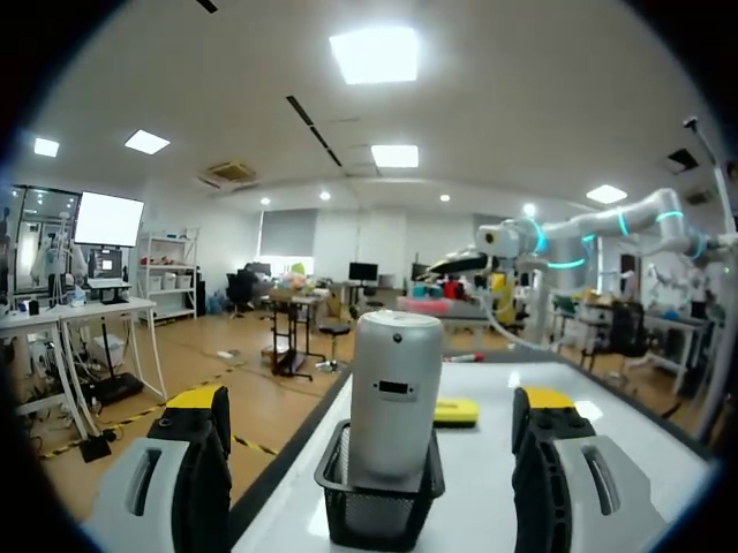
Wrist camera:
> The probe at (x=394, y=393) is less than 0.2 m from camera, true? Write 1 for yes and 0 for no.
1
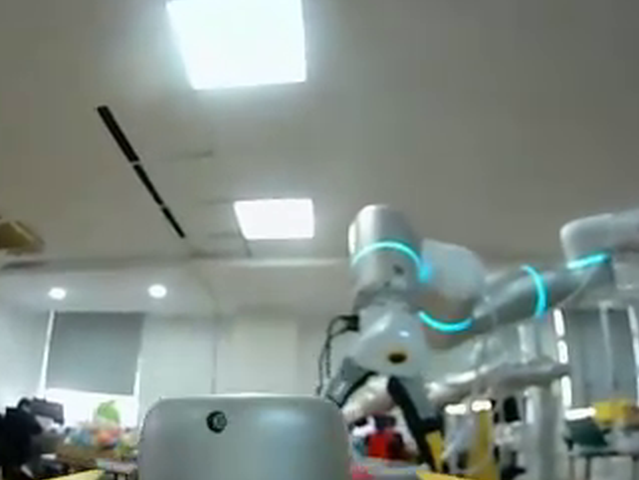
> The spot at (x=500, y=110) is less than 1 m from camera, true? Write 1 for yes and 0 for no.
0
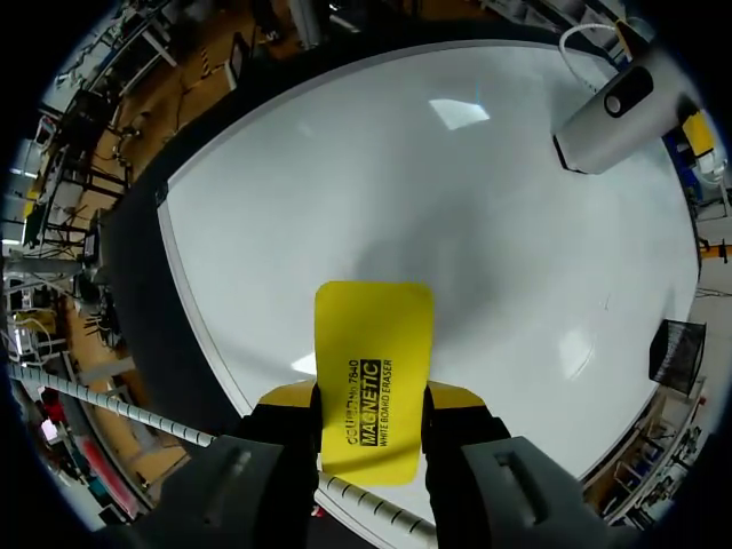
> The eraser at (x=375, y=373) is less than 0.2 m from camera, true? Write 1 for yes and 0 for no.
1
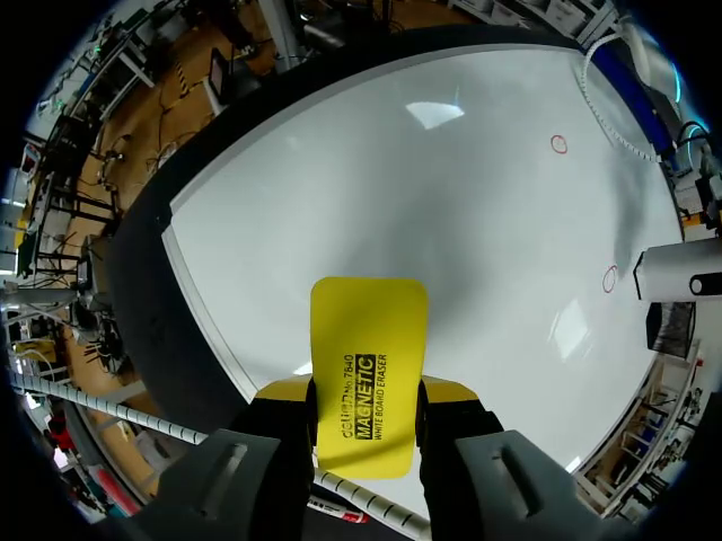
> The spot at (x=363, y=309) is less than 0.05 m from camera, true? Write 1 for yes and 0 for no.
0
